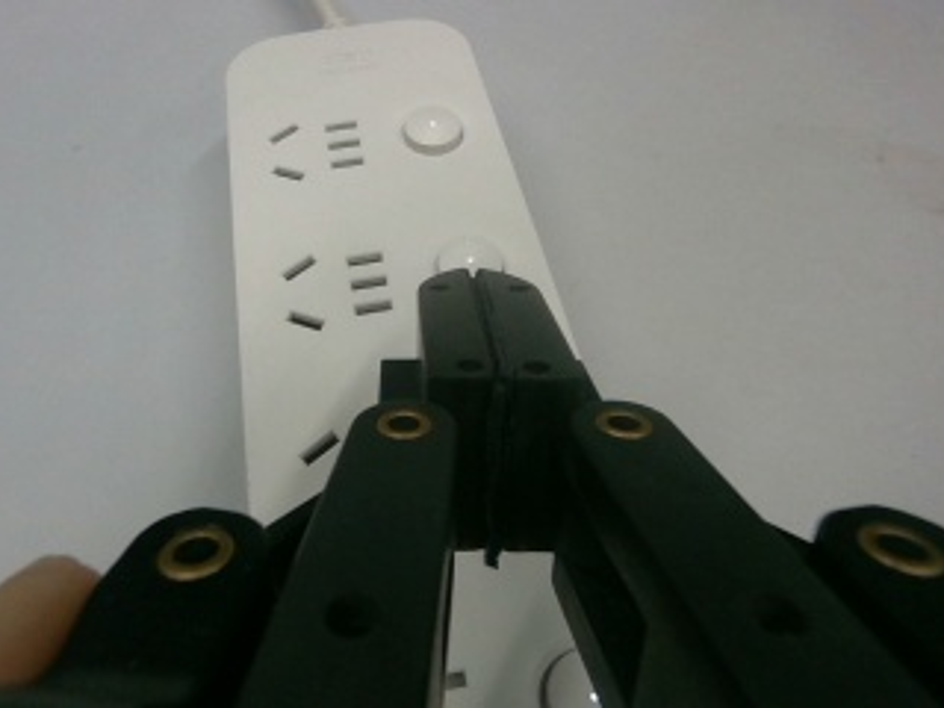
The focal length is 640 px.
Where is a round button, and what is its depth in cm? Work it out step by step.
Location: (435, 125)
Endpoints: (405, 131), (461, 131)
Apparent size = 461 − 405 = 56 px
Real size ≈ 1.4 cm
Distance = focal length × real size / apparent size = 640 × 1.4 / 56 = 16.0 cm
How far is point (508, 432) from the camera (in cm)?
8.4
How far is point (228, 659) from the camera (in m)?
0.053
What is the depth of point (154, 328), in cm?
17.1
